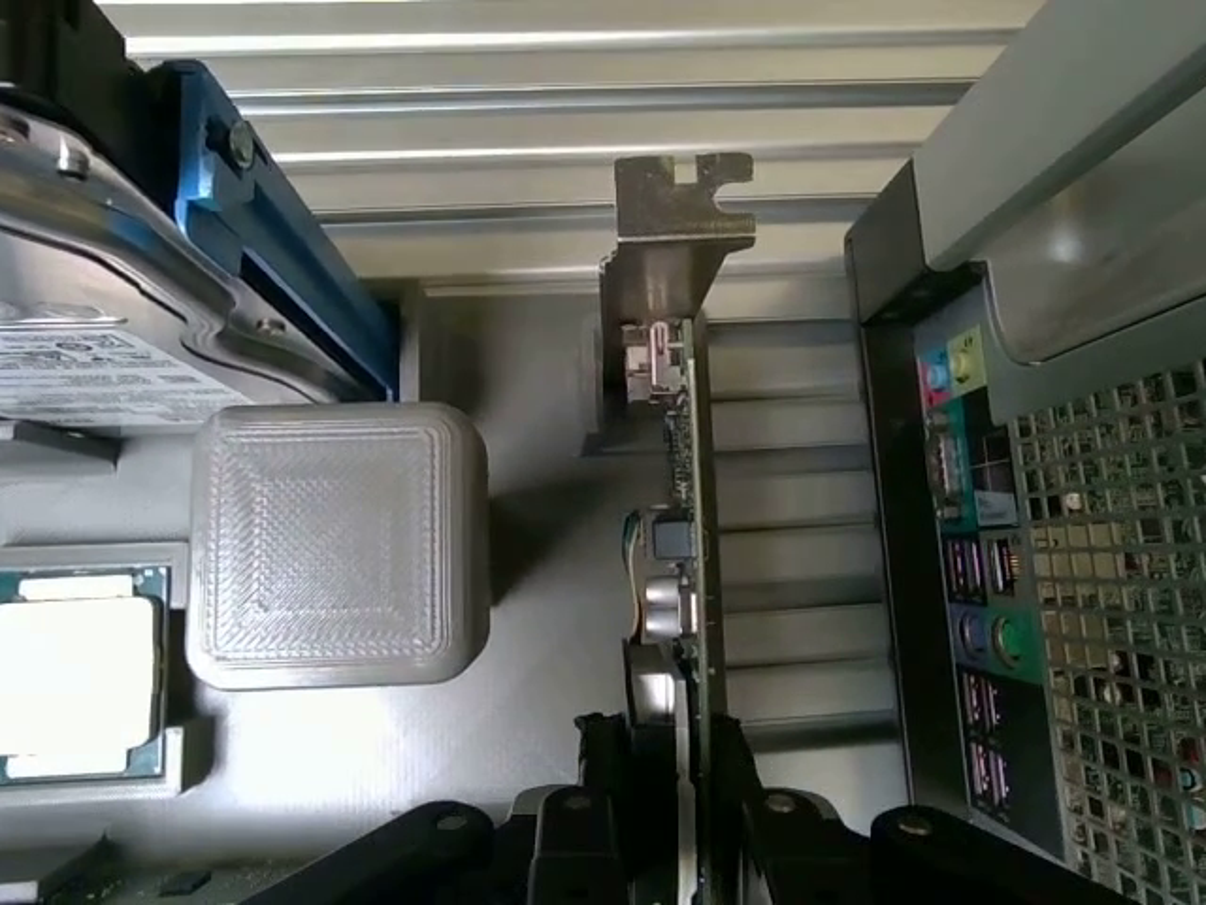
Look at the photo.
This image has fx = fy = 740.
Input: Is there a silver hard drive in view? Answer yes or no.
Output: yes
